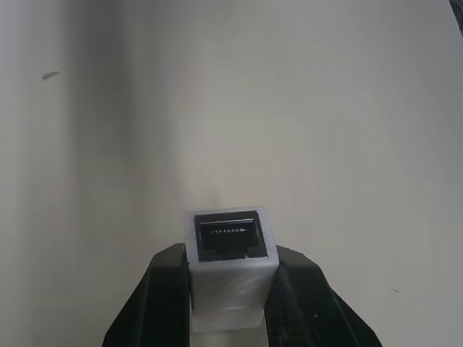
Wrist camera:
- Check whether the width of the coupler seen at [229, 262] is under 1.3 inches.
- yes
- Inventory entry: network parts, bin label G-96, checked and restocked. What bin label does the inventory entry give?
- The bin label is G-96.
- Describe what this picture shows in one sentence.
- A dark gripper holds a small, light-coloured block with a network-style socket in it, in front of a plain pale surface.
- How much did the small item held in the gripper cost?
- The photo can't show what the item cost.
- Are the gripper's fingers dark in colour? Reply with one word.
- Yes
